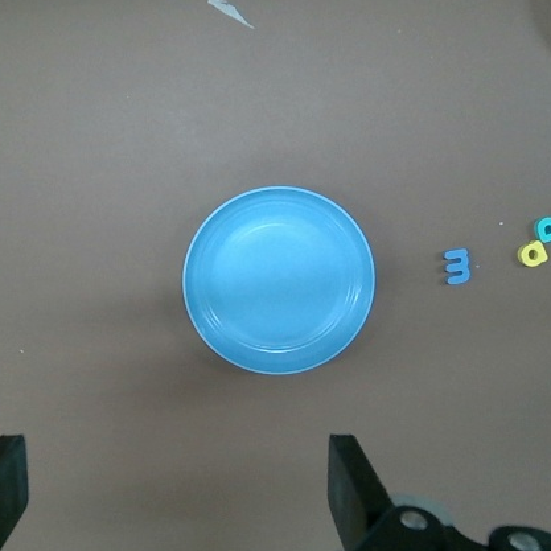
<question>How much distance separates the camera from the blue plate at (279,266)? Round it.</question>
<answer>0.54 metres</answer>
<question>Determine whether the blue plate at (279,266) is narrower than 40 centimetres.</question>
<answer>Yes</answer>
